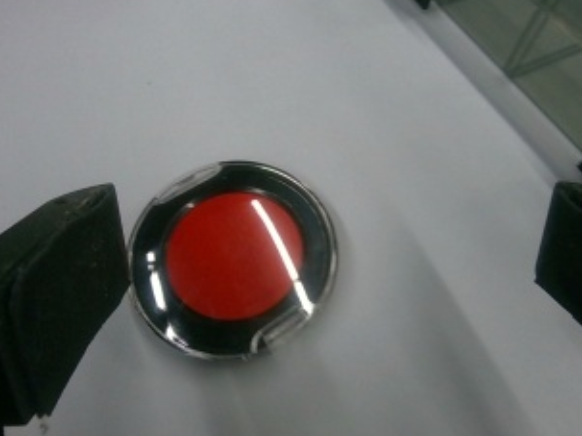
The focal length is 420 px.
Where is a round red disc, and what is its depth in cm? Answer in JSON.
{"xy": [235, 246], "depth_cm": 12.4}
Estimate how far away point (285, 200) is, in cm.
13.0
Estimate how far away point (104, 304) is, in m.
0.081
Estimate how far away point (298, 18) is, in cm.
18.2
